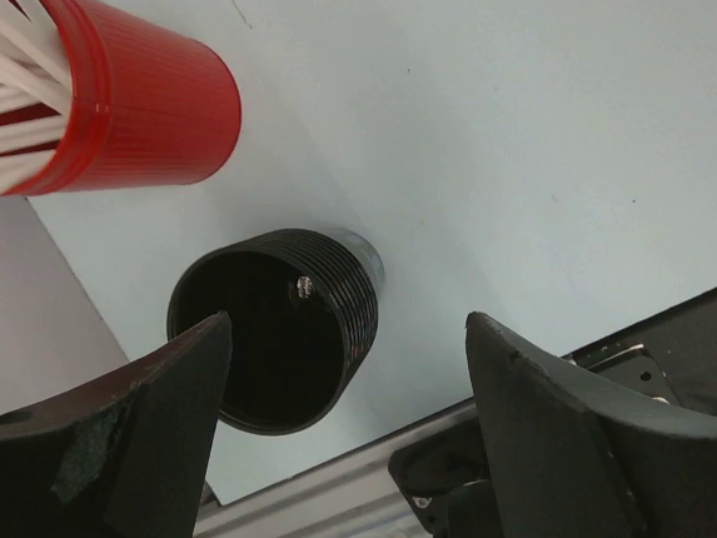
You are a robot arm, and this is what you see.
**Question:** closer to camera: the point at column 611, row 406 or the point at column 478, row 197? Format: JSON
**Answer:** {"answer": "point at column 611, row 406"}

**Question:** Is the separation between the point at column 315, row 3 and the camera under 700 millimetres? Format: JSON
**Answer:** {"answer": true}

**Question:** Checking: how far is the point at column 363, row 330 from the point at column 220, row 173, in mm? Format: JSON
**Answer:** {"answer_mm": 188}

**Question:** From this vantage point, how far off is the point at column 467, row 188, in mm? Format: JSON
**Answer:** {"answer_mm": 321}

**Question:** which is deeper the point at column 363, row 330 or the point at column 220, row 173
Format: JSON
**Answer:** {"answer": "point at column 220, row 173"}

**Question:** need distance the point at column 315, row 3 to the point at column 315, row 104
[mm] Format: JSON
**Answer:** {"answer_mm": 64}

